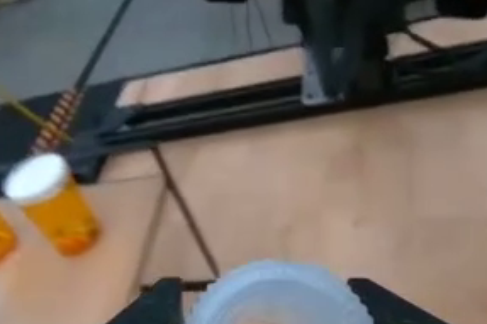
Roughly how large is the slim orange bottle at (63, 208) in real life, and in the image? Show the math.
Actual span ≈ 7.7 cm
Opposite edges: (20, 162), (95, 241)
Apparent span = √((95 − 20)² + (241 − 162)²) = 109 px
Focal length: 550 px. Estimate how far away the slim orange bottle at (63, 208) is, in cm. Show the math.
Distance = focal length × actual span / apparent span = 550 × 7.7 / 109 = 38.9 cm
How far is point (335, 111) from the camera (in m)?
0.68
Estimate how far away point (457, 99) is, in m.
0.62
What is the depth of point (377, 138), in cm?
61.9
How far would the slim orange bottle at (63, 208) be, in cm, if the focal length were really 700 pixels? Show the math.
Distance = focal length × actual span / apparent span = 700 × 7.7 / 109 = 49.4 cm
